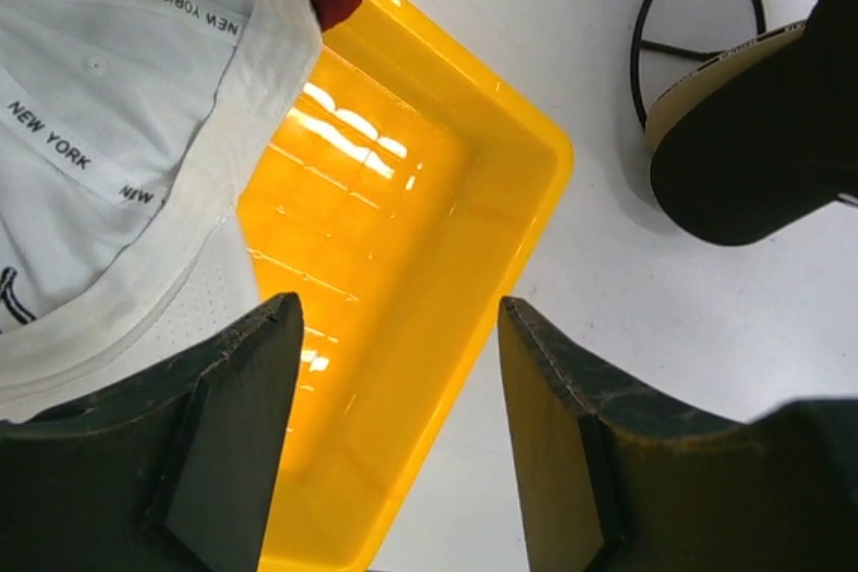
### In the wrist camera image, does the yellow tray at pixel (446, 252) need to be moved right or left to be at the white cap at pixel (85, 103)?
Left

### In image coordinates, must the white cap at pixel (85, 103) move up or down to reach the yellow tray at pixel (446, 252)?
Down

